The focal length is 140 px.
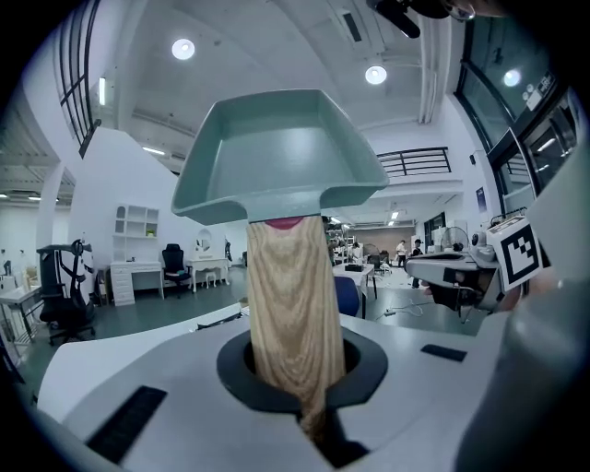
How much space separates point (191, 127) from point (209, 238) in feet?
15.630

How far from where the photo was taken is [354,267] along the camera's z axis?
1.921 m

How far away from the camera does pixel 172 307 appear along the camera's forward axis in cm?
184.9

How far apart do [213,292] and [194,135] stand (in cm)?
618.1

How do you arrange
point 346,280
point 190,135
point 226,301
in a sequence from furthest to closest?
1. point 190,135
2. point 226,301
3. point 346,280

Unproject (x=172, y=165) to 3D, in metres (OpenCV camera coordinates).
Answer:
(-6.120, -3.684, 5.306)

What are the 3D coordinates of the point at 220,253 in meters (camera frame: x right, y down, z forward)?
(-2.084, 0.466, 3.736)

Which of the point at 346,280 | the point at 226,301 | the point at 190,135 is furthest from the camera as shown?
the point at 190,135

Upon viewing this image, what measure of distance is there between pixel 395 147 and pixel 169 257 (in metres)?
6.496

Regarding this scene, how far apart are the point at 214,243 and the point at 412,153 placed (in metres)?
6.042

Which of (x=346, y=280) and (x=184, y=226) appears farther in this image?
(x=184, y=226)

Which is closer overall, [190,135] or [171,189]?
[171,189]

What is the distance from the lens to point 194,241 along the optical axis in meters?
3.102

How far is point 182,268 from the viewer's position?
2748 mm

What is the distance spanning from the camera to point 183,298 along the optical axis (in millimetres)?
2301

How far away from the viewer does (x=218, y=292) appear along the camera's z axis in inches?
113.09

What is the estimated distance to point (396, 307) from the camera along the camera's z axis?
1970mm

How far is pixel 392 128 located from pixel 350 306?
4852 mm

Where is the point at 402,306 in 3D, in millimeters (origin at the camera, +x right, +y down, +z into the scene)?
(1932, 1222, 1960)

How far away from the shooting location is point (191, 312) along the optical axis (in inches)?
72.45

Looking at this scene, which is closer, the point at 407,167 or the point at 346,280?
the point at 346,280

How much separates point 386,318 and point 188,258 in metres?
4.235

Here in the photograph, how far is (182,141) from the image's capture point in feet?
14.528
